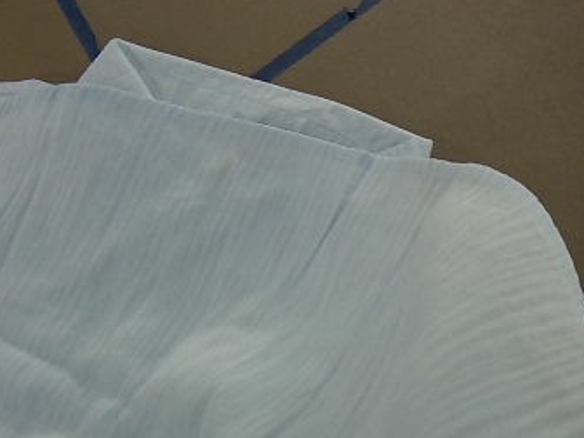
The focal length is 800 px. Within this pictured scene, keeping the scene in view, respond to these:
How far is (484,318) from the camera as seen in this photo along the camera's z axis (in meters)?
0.22

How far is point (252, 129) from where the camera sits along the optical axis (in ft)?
1.21

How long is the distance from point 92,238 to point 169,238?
0.130ft

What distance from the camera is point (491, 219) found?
0.25 m

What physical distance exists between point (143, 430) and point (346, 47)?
0.692ft

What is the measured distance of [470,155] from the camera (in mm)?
360

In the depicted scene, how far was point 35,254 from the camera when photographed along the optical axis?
0.37 metres

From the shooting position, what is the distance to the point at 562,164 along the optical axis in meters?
0.34

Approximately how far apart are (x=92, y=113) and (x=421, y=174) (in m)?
0.18

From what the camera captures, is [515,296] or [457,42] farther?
[457,42]

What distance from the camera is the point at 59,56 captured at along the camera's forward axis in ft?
1.57

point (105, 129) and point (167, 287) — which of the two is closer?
point (167, 287)

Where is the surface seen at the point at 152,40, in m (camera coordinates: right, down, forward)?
(-0.077, -0.098, 0.456)

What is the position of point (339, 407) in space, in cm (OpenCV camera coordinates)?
(1.6, 6.2, 25.9)

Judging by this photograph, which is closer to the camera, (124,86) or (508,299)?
(508,299)

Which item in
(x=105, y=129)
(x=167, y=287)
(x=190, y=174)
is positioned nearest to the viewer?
(x=167, y=287)

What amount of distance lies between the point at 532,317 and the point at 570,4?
0.671 ft

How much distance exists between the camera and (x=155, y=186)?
366mm

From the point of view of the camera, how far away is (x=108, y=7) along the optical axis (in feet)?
1.57

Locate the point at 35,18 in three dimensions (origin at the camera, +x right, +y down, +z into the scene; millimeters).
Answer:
(-153, -119, 498)

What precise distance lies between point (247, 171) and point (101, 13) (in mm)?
181

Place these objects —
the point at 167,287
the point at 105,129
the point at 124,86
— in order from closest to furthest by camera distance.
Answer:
the point at 167,287, the point at 105,129, the point at 124,86

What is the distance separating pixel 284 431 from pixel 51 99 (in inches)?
9.45
